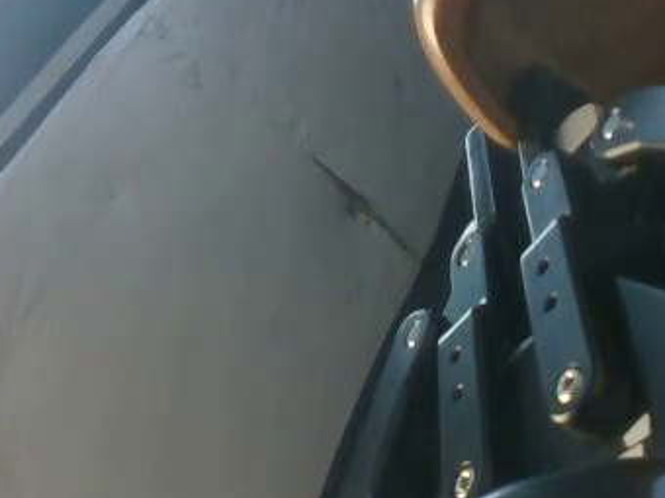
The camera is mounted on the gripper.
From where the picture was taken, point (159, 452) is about 192cm away.
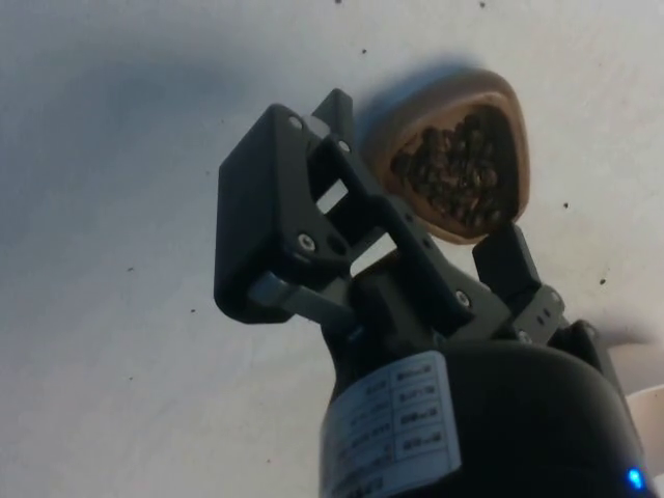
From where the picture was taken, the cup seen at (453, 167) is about 31cm away.
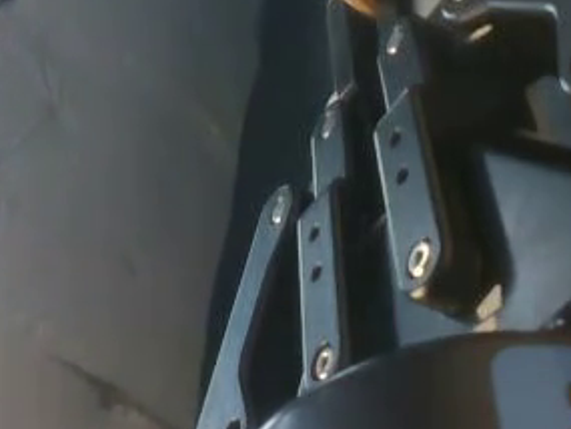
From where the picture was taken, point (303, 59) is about 356cm away.
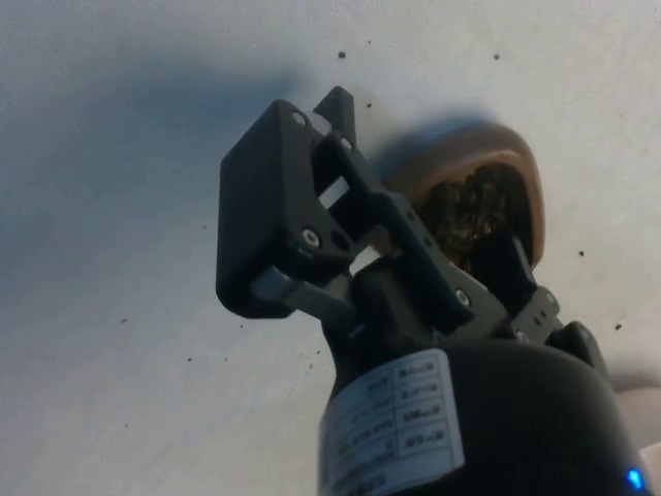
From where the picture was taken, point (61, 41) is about 21cm away.
